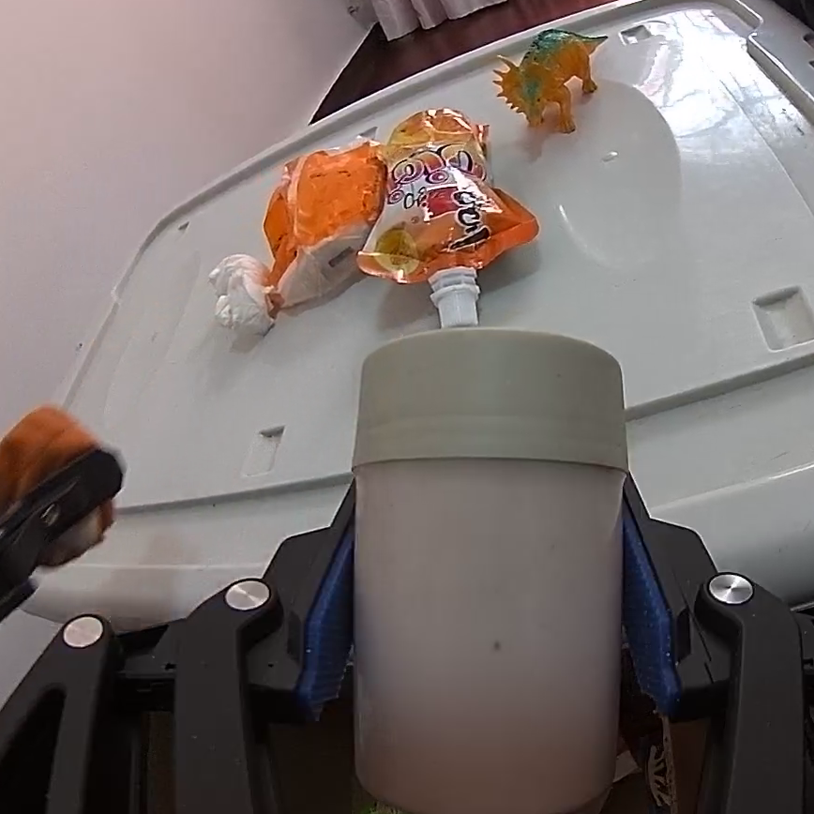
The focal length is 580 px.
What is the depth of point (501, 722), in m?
0.072
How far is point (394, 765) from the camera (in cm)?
7.2
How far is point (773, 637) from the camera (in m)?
0.064
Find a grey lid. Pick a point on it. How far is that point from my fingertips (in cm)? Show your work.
Where the fingertips would meet: pixel (497, 504), depth ~ 12.9 cm
Grey lid: pixel (477, 394), depth ~ 8.8 cm
Ahead = object depth - fingertip depth = 8.8 - 12.9 = -4.1 cm
Right of the fingertips ~ -0.3 cm
Down from the fingertips ~ -2.9 cm
Straight-line distance = sqrt(ahead**2 + right**2 + down**2) = sqrt((-4.1)**2 + (-0.3)**2 + (-2.9)**2) = 5.0 cm
